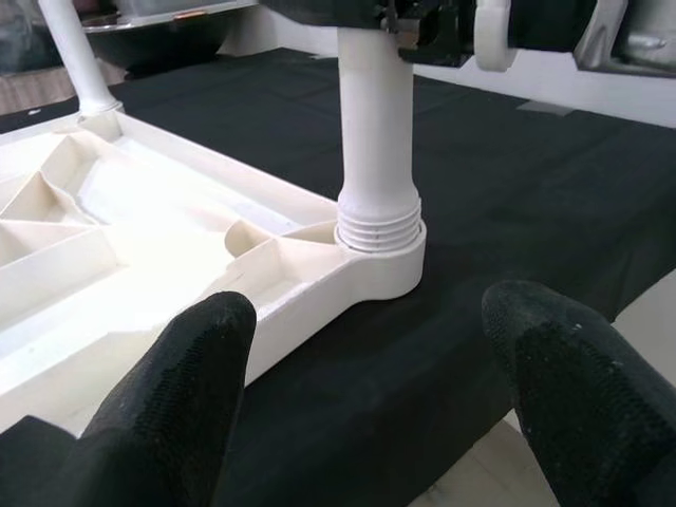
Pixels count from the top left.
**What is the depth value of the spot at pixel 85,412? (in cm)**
Around 19.9 cm.

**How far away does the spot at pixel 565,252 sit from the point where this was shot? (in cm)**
Around 30.0 cm.

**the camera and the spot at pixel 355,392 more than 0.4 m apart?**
No.

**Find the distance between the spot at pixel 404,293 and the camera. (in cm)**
Around 26.2 cm.

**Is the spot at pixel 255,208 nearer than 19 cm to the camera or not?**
No.

